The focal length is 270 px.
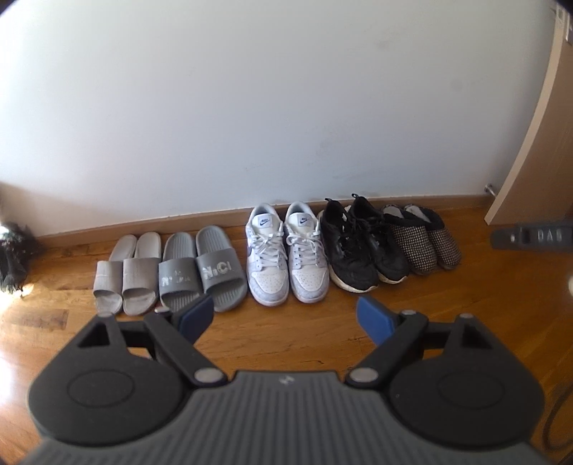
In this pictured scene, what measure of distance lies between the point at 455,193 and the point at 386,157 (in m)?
0.371

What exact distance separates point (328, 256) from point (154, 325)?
0.573m

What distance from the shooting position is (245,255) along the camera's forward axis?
687 millimetres

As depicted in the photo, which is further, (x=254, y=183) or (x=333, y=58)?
(x=254, y=183)

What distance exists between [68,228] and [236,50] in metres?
0.711

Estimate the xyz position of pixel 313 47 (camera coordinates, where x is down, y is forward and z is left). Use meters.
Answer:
(-0.387, 0.437, -0.057)

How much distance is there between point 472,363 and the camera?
2.25 inches

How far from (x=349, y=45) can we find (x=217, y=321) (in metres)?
0.663

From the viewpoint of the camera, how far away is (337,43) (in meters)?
0.434

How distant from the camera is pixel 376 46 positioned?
1.445 ft

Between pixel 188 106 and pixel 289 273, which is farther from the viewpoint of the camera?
pixel 289 273

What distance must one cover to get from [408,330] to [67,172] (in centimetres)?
78.2

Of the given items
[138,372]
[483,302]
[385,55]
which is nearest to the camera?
[138,372]

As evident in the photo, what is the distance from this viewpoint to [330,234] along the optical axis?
644 mm

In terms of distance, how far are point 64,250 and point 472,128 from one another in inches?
52.74

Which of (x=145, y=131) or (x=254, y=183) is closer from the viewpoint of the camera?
(x=145, y=131)

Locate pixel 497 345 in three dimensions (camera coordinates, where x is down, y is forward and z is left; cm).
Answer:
(3.5, 6.2, -7.0)

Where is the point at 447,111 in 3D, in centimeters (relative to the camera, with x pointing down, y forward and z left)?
(-34.8, 57.3, -44.2)

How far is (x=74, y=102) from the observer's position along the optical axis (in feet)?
1.310

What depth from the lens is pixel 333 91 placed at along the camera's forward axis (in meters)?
0.517

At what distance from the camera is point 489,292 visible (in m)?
0.629

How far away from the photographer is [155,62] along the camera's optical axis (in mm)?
401

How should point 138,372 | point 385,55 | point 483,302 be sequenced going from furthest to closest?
point 483,302 > point 385,55 > point 138,372
